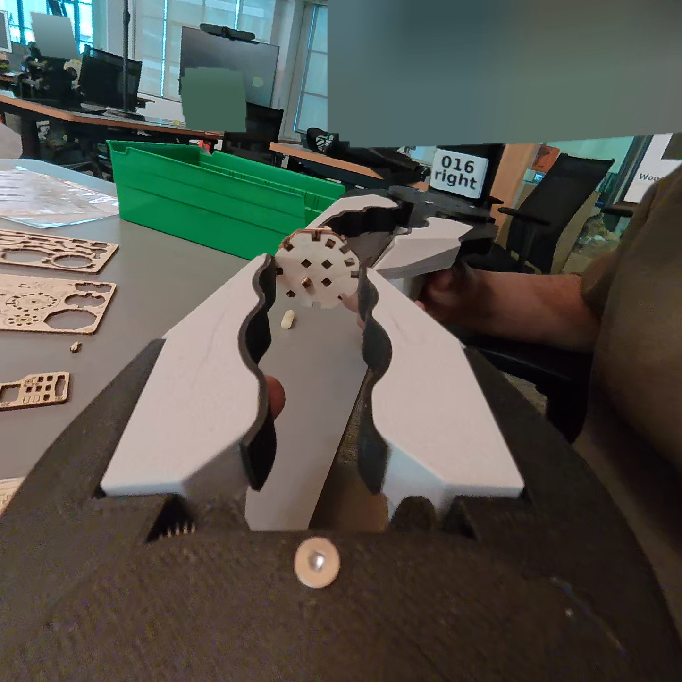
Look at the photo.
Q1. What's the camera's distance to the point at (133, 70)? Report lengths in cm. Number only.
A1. 261

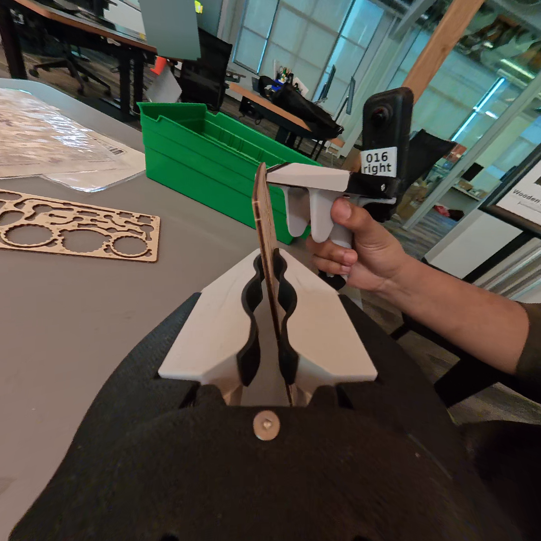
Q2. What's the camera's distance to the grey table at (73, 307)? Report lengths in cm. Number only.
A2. 19

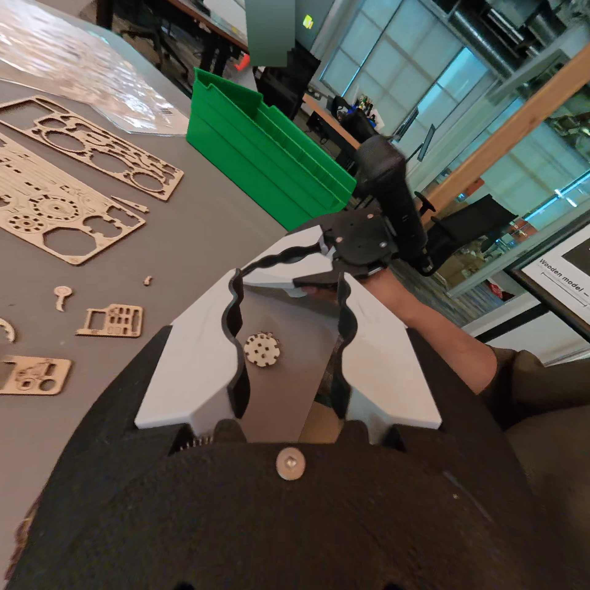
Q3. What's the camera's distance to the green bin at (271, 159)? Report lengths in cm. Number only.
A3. 38

